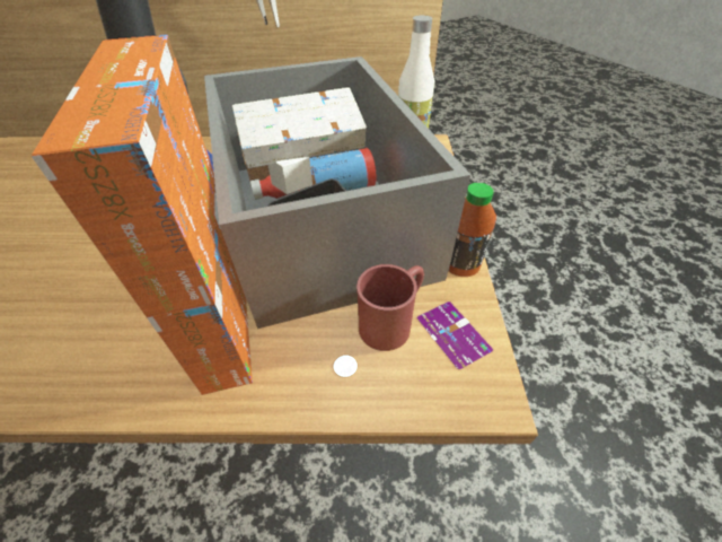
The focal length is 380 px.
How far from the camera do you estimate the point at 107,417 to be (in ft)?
1.318

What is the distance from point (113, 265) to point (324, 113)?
0.366 metres

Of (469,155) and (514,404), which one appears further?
(469,155)

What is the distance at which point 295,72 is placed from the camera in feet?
2.048

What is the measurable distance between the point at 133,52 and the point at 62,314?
0.359m

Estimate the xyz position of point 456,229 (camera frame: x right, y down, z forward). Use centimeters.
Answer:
(11.5, -5.0, 45.9)

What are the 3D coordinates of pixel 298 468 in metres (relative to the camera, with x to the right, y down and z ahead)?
(-0.174, 0.548, 1.058)

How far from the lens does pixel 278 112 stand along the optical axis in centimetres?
52.9

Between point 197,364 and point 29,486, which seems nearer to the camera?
point 197,364

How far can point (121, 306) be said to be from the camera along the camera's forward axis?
50.2 centimetres

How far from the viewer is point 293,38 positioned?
0.967m

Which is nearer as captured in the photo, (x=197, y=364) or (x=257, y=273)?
(x=197, y=364)

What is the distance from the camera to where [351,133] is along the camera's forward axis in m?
0.527

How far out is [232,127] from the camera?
65.5 centimetres

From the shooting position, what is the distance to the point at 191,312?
1.050 ft

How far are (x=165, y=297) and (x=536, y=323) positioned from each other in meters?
1.350

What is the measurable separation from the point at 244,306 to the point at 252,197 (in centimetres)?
25.5
